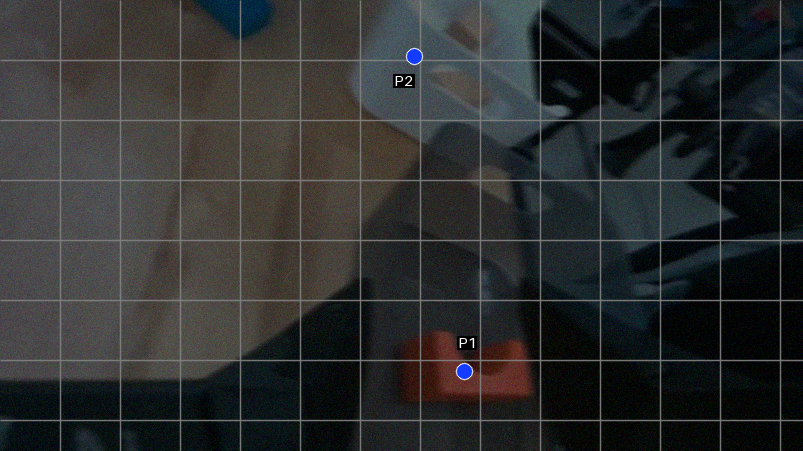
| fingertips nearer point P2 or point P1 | point P1 |
